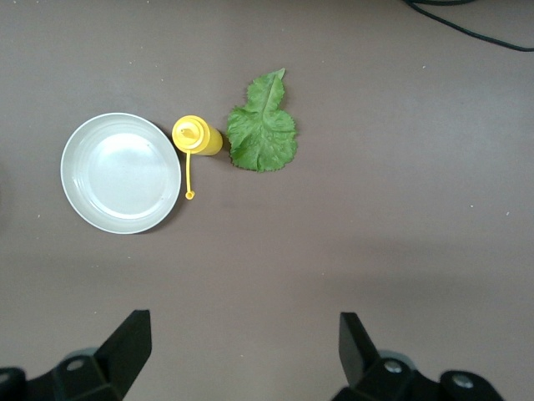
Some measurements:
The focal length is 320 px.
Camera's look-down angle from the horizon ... 83 deg
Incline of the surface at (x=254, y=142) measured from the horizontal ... 6 deg
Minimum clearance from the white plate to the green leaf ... 8.6 centimetres
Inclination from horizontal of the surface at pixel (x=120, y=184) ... 1 deg
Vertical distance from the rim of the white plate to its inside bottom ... 2.0 centimetres
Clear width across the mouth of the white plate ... 18.7 centimetres
